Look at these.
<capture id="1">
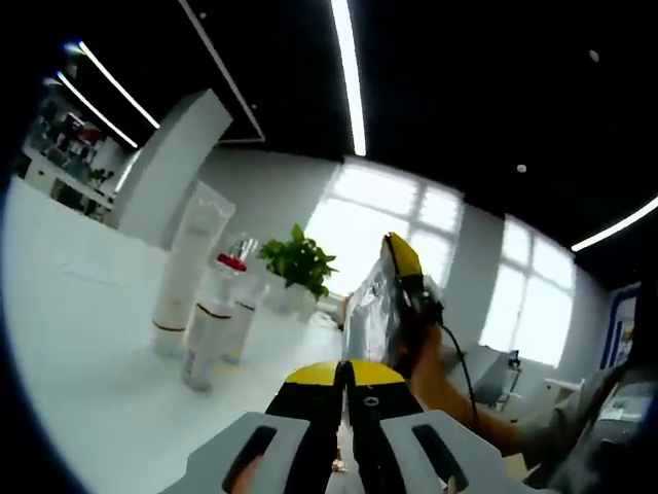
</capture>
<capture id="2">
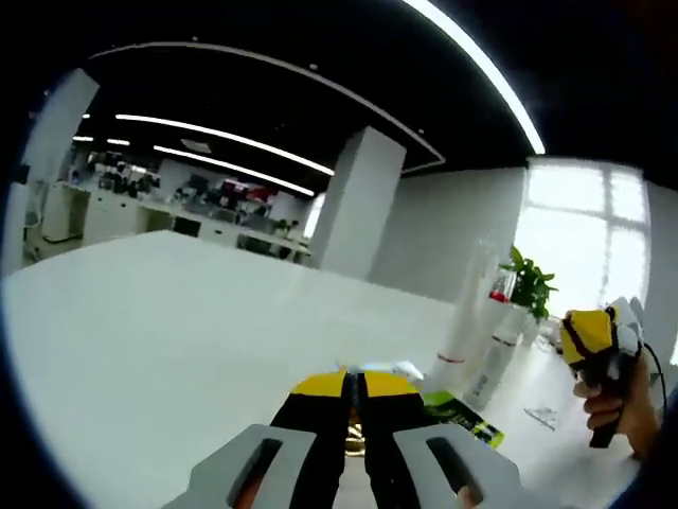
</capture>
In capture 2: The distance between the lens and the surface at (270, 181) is 4.4 m.
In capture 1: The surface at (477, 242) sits 2.3 m from the camera.
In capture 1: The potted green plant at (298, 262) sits 0.9 m from the camera.
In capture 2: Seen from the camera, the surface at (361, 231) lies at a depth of 2.9 m.
